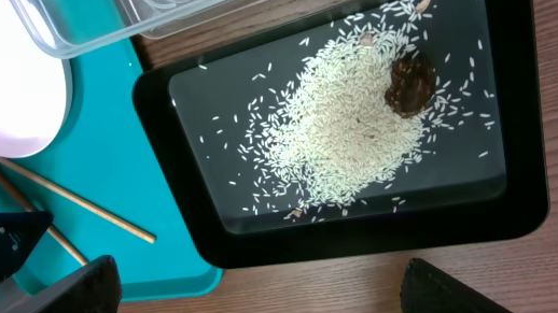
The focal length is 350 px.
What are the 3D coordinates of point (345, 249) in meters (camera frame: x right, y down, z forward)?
(0.057, 0.080, 0.307)

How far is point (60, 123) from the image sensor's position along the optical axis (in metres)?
0.328

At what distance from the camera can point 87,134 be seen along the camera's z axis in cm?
34.2

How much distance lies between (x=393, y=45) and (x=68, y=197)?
36.0 centimetres

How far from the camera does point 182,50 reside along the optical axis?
290 mm

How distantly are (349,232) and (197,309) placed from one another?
0.213m

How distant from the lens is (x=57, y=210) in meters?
0.390

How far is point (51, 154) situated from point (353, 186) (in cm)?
31.6

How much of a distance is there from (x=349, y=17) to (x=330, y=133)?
0.090 m

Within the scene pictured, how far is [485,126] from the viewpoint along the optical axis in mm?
266

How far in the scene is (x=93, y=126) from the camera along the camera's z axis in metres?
0.336

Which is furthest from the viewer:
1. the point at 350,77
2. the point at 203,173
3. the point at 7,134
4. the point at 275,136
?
the point at 7,134

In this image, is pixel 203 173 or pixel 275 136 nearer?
pixel 275 136

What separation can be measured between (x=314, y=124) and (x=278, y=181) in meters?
0.064

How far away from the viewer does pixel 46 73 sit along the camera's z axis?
32.0 cm

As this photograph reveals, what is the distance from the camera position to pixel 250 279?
371 mm

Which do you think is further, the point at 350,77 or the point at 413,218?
the point at 413,218

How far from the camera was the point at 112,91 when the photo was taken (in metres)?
0.317

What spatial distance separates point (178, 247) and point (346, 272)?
17.7cm

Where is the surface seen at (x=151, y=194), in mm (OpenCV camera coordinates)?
(-131, 39, 353)

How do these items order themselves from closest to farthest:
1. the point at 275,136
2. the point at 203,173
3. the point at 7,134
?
the point at 275,136, the point at 203,173, the point at 7,134

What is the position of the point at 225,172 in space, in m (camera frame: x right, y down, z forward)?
(-0.050, 0.015, 0.325)
